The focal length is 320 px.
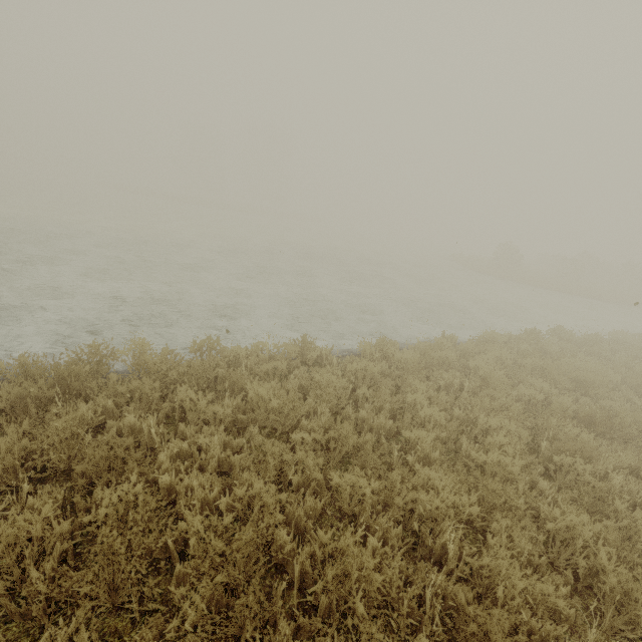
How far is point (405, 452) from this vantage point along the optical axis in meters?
4.85

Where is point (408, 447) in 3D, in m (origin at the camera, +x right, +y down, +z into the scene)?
(1.29, 1.87, 4.72)

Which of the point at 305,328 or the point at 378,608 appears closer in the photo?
the point at 378,608

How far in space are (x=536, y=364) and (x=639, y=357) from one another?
18.3ft

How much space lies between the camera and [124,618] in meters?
2.53

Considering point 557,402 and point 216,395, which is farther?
point 557,402

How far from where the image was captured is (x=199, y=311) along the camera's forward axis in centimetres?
923

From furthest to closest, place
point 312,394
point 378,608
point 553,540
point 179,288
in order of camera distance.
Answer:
point 179,288, point 312,394, point 553,540, point 378,608

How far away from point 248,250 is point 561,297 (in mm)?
22005

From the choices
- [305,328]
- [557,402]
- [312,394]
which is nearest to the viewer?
[312,394]

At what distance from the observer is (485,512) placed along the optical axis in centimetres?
371

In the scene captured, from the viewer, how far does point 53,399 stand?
4.43 metres

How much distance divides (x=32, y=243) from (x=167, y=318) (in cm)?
953

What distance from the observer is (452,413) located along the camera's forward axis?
5.80 meters

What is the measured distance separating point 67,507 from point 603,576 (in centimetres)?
511

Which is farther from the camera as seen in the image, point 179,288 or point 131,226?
point 131,226

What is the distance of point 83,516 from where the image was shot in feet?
9.60

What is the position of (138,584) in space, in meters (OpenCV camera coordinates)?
(-1.56, 2.26, 2.75)

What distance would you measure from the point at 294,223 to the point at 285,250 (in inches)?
1184

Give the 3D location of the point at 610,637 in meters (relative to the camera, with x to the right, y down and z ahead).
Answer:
(2.67, 2.92, 2.96)

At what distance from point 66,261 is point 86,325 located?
6.21 m

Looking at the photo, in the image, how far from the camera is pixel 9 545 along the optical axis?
108 inches
